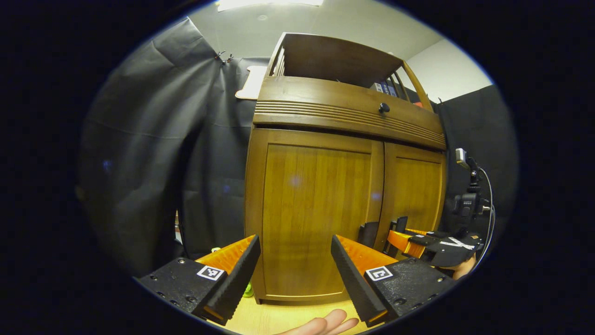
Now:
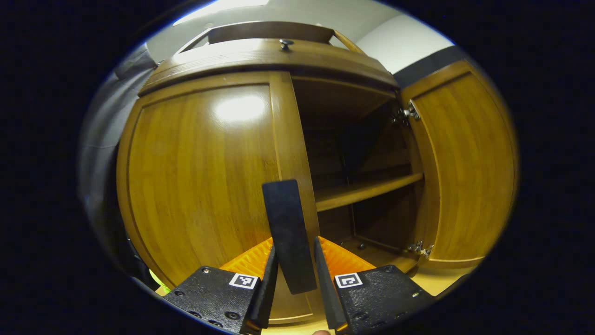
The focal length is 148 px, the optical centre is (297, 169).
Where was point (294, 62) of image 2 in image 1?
[388, 133]
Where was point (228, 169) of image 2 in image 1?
[345, 210]
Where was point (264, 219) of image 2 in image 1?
[351, 234]
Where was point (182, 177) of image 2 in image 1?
[317, 210]
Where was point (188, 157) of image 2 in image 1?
[323, 200]
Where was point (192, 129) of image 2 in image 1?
[326, 183]
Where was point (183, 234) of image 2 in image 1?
[305, 239]
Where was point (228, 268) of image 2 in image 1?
on the gripper
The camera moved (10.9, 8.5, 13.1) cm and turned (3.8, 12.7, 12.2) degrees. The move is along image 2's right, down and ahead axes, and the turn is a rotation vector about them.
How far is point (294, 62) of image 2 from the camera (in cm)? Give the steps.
Match in image 1: (388, 133)
Lens distortion: too large to triangulate
Estimated depth ≈ 17.0 cm
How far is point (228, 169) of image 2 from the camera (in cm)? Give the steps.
Match in image 1: (345, 210)
Lens distortion: too large to triangulate
Estimated depth ≈ 12.5 cm
